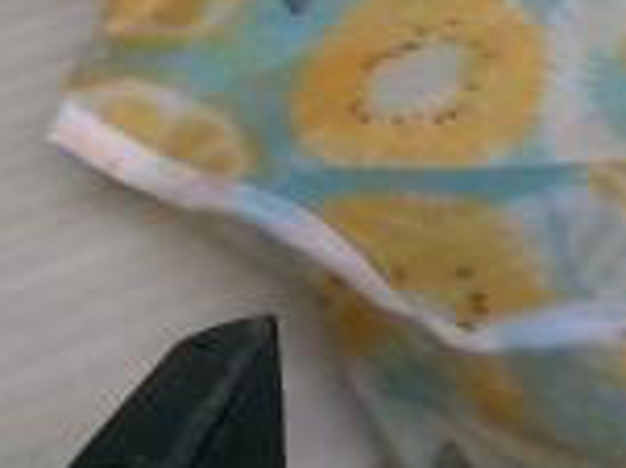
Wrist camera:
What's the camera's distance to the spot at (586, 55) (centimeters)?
16.3 centimeters
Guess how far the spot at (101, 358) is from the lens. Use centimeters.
16.8 centimeters
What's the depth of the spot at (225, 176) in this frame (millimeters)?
162 millimeters
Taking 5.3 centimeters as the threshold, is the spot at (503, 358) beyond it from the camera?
yes
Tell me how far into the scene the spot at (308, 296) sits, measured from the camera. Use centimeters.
16.7 centimeters
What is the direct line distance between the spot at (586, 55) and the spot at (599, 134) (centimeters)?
1.7 centimeters
